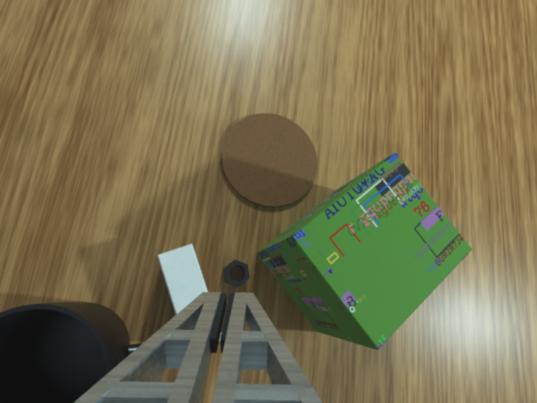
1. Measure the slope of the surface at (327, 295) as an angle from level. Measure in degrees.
90 degrees
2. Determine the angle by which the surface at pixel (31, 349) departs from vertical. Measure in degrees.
89 degrees
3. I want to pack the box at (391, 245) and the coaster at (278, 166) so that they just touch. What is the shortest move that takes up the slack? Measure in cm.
1.5 cm
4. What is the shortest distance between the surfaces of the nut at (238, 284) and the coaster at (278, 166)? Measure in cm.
5.2 cm
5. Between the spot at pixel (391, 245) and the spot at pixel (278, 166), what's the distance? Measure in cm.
13.4 cm
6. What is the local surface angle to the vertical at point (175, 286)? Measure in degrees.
90 degrees
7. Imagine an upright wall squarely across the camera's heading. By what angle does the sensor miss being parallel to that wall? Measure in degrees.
71 degrees
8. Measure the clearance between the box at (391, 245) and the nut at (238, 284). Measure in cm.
1.4 cm
